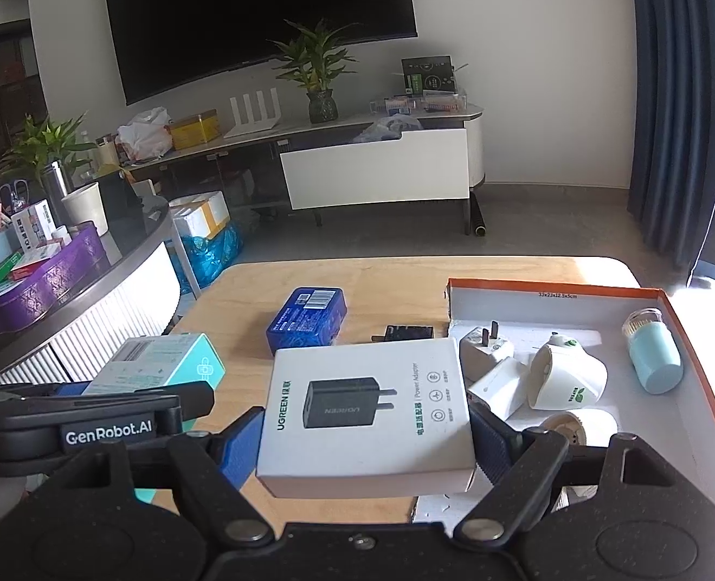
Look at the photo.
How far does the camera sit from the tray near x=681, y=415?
238 mm.
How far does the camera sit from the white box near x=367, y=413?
115 mm.
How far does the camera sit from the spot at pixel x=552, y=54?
1206 mm.
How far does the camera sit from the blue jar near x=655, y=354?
260 mm.
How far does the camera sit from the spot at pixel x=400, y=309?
429 mm.
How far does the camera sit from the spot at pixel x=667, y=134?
946 mm.
